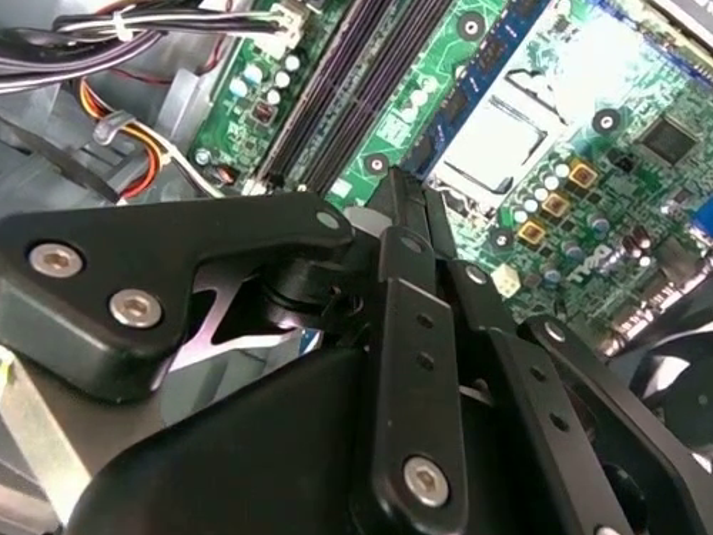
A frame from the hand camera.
Please determine how far apart point <224, 478> and point <67, 317> are. (in centimeters) Just the number. -> 2.8
How far does point <335, 14> lie from the point of view of this shot? (in centimeters) Just the number. -> 23.6
Quick one: depth of point <67, 317>? (in centimeters) Just the number. -> 6.9
Quick one: depth of point <285, 450>? (in centimeters) Just the number. -> 7.0
Compared with point <273, 210>, is point <224, 478> closer to the camera? Yes or no? -> yes
Depth comparison between point <628, 347> and point <397, 401>: which is farther? -> point <628, 347>
